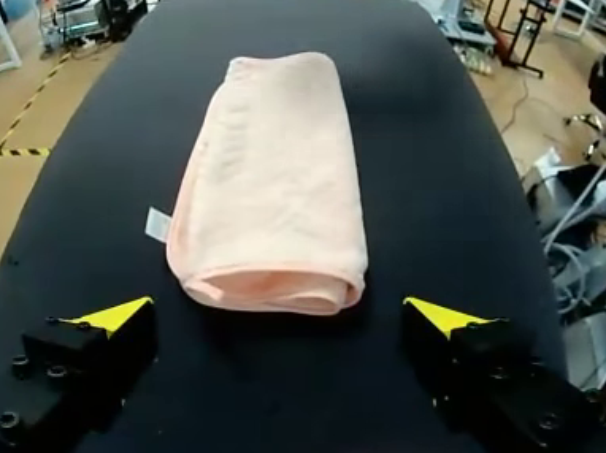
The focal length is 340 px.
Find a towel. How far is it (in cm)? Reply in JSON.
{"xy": [265, 232], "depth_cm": 29.1}
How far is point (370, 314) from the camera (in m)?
0.289
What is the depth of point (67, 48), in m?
2.156
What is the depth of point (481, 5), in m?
2.369
